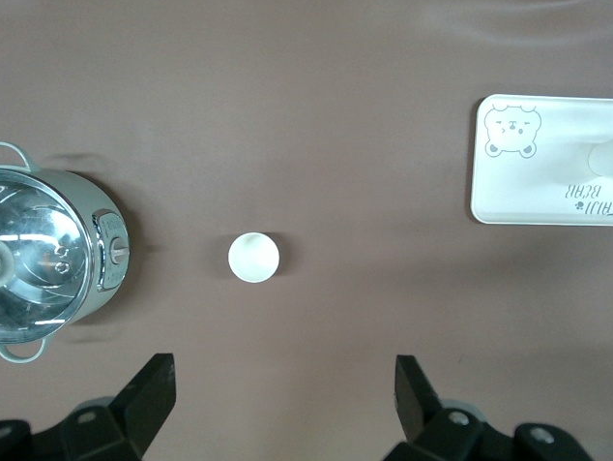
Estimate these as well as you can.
how far away is pixel (125,219) from the camera in this shot
Use cm. Roughly is fine.
=> 64
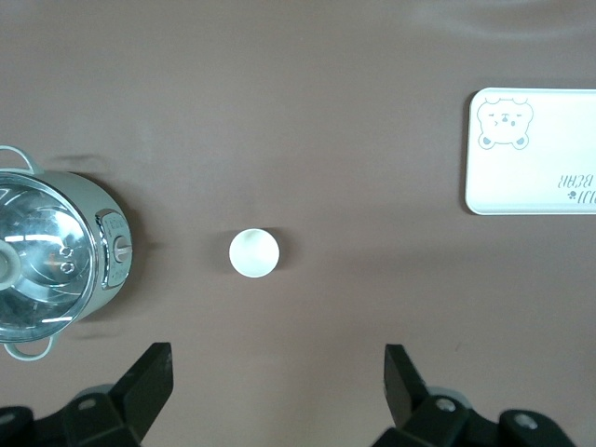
how far away is pixel (475,244) from the camera in this shot
Use cm. Roughly is fine.
=> 66
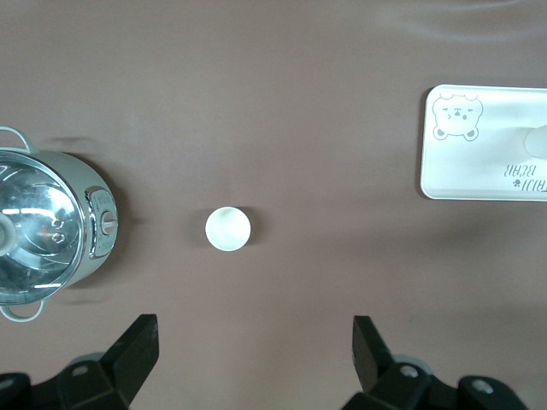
how far away is pixel (204,151) from the camera in this shot
Use cm. Roughly is fine.
=> 64
